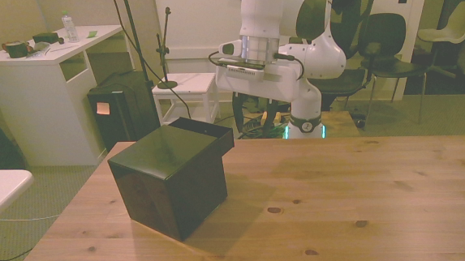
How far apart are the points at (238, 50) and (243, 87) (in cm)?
8.1
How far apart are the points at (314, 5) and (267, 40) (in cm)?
12.9
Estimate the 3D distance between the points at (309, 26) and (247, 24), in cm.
13.6
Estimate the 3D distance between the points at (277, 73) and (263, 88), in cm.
4.9
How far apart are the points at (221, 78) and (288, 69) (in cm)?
16.8
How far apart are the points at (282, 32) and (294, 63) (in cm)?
11.0
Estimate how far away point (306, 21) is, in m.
0.678
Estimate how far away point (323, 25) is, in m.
0.691
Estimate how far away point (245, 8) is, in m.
0.633
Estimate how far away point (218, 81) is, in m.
0.746
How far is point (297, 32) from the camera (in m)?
0.706
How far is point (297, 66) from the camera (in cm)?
66.1
